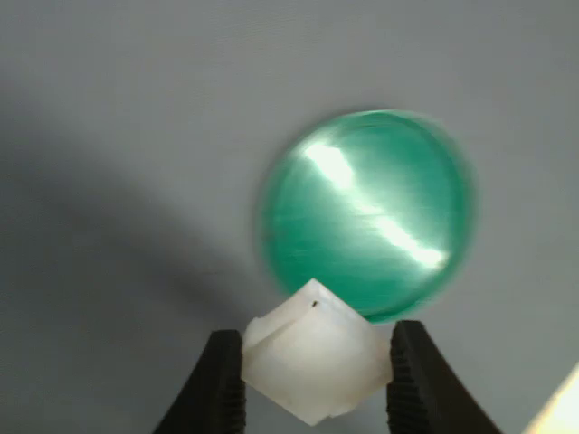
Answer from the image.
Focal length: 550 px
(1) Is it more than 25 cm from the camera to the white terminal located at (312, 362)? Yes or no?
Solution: No
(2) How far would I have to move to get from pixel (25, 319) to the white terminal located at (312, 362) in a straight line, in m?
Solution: 0.126 m
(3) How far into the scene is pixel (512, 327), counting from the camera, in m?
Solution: 0.253 m
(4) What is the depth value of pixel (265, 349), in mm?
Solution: 125 mm
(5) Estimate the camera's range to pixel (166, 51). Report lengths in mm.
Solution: 196 mm
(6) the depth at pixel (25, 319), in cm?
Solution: 20.2 cm
